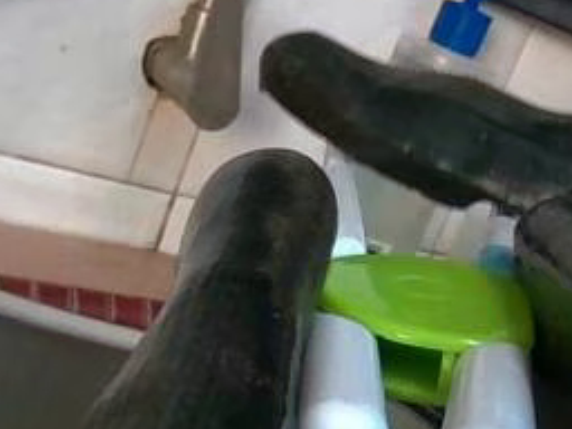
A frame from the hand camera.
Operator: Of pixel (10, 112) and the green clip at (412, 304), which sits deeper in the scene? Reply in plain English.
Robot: Between the green clip at (412, 304) and pixel (10, 112), the one that lies farther from the camera is pixel (10, 112).
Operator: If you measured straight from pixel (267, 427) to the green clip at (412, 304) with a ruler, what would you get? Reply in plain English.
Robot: The segment joining pixel (267, 427) and the green clip at (412, 304) has a length of 3.4 cm.
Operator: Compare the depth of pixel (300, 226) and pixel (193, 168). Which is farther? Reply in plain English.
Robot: Given pixel (300, 226) and pixel (193, 168), the farther one from the lens is pixel (193, 168).
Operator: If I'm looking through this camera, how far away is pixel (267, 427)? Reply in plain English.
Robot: The camera is separated from pixel (267, 427) by 6.5 cm.
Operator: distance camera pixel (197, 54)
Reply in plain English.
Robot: Measured from the camera, pixel (197, 54) is 43.6 cm away.
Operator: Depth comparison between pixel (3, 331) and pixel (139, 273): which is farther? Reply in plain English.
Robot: From the camera's viewpoint, the farther of pixel (3, 331) and pixel (139, 273) is pixel (139, 273).
